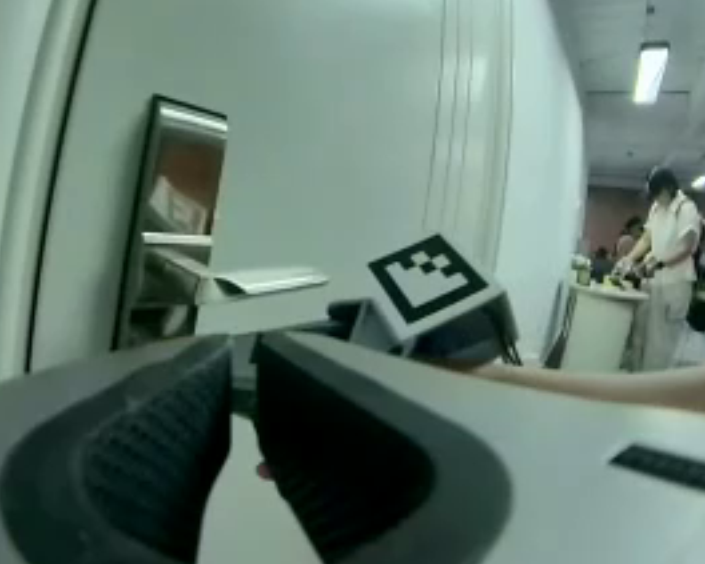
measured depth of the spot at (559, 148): 80 in
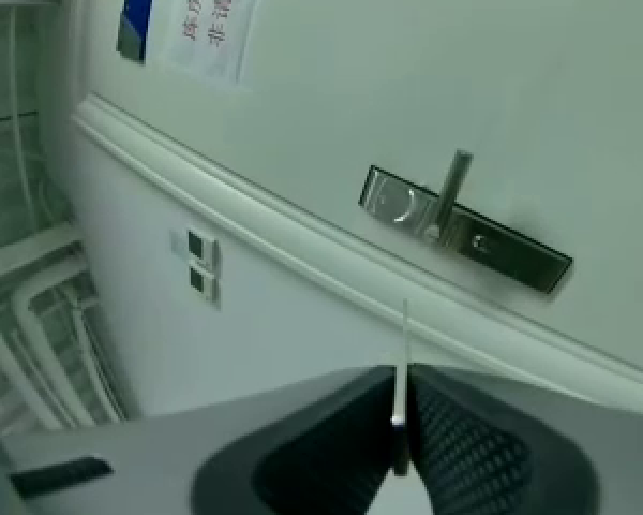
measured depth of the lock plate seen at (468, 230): 17 in
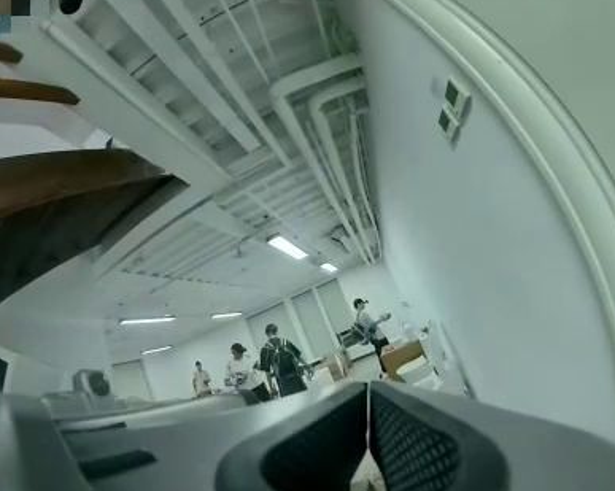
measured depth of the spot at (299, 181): 100 in
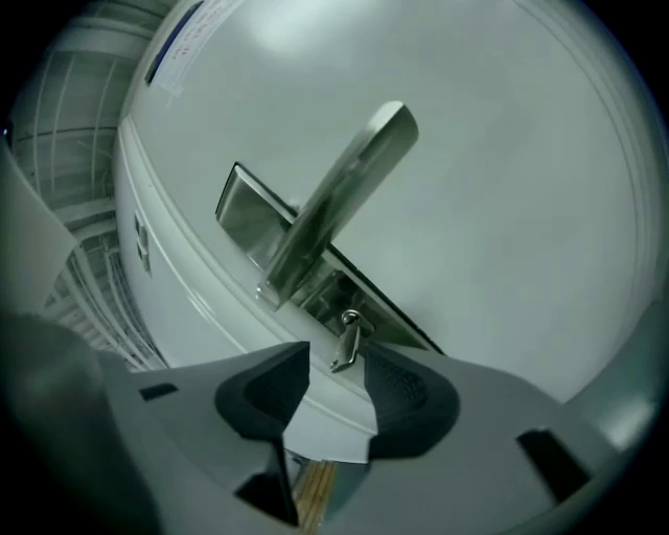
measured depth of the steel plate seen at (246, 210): 5 in
